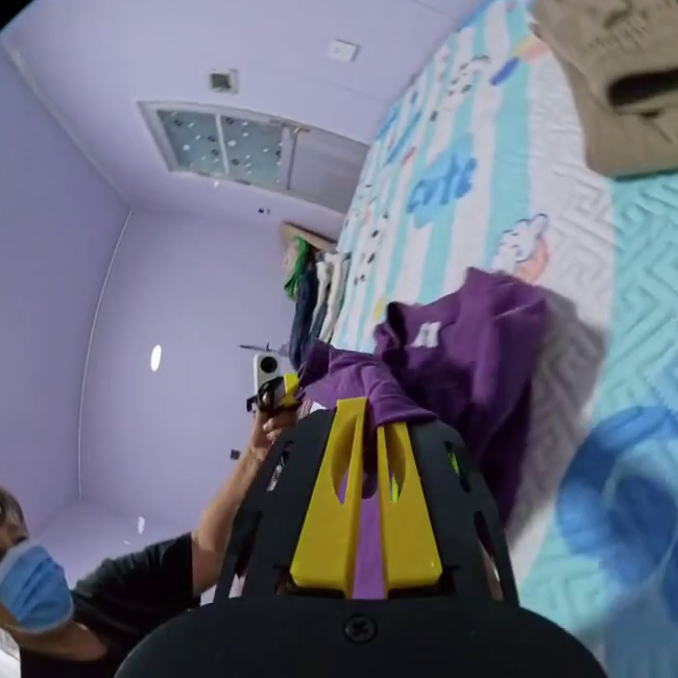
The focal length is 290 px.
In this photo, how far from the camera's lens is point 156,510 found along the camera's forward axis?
2.864 metres

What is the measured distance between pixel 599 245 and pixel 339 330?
76.0 cm

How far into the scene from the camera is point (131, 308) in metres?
2.985

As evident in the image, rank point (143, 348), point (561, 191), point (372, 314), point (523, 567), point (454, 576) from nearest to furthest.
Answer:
point (454, 576) < point (523, 567) < point (561, 191) < point (372, 314) < point (143, 348)

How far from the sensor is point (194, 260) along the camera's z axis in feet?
10.243

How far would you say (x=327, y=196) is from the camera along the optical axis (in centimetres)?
227.5

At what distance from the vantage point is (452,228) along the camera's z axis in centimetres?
35.5

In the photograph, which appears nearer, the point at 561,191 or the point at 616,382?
the point at 616,382

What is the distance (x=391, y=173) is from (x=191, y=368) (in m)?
2.981

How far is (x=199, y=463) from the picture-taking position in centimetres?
301.1

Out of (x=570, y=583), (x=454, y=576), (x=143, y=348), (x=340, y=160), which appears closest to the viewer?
(x=454, y=576)

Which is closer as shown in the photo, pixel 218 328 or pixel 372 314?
pixel 372 314

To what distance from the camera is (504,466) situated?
0.164m

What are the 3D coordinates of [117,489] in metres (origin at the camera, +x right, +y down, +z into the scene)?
(-2.869, 1.685, 2.781)

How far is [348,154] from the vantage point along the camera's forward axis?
170.6cm

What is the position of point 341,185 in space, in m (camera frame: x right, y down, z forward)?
(-0.002, -1.144, 2.071)

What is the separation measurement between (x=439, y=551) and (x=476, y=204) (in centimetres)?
36.0

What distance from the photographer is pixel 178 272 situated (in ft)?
10.131

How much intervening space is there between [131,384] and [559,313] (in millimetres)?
3798

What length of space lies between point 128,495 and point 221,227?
3.379 meters

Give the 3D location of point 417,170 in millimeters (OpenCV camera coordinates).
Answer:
(155, -366, 572)

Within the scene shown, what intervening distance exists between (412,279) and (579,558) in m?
0.406

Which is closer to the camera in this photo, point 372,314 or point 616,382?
point 616,382
